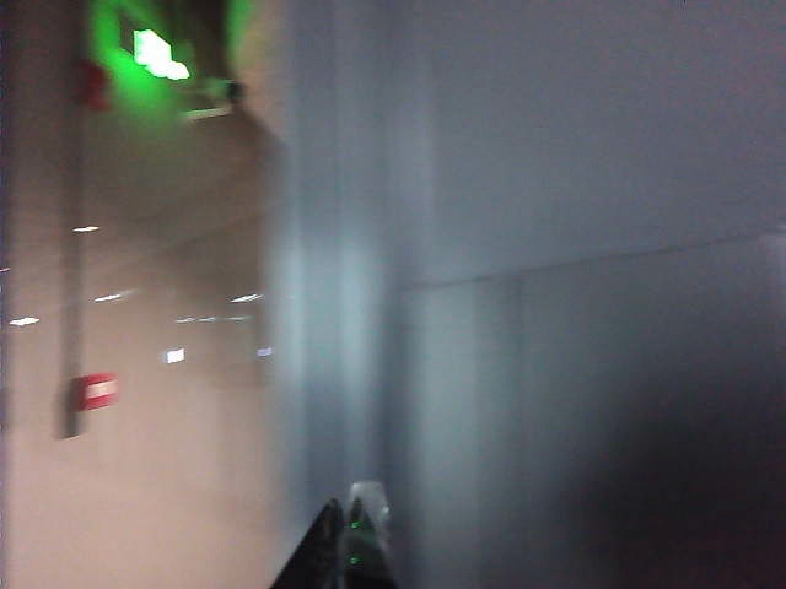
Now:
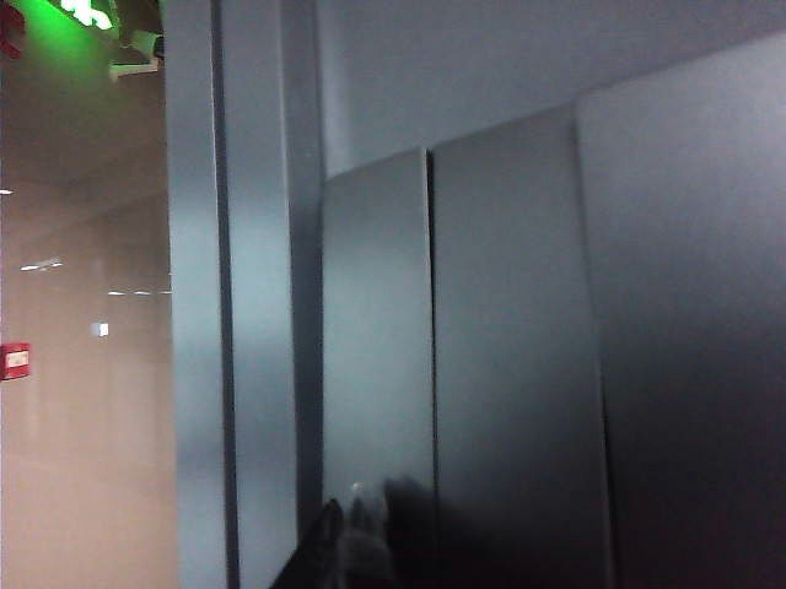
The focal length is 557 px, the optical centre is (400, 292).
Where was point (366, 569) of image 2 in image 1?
on the gripper
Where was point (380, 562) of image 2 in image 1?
on the gripper
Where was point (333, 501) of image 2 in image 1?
on the gripper
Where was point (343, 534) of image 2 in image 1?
on the gripper
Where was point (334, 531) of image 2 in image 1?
on the gripper
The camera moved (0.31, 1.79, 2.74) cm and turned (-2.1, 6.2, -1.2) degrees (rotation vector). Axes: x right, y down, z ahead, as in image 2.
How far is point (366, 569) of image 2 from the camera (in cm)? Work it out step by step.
In image 1: it moves with the camera, so can't triangulate
Depth by eye ~ 7.7 cm
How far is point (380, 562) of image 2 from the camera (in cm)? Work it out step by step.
In image 1: it moves with the camera, so can't triangulate
Depth by eye ~ 7.8 cm
